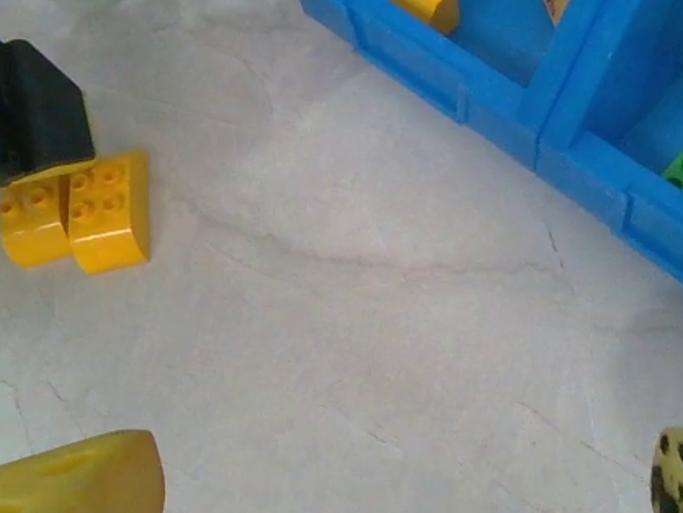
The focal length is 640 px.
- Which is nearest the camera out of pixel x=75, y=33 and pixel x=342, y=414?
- Pixel x=342, y=414
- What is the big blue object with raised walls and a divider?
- It is a blue plastic bin or tray split into compartments.
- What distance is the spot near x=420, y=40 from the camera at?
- 27.4 cm
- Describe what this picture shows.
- A pale, marbled surface holds yellow toy bricks beside a black object on the left, with a divided blue plastic bin at the upper right, a smooth yellow object at the lower left and a yellow object with dark spots at the lower right.
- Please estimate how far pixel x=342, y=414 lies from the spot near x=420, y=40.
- 16.5 cm
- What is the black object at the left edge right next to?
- Yellow toy bricks
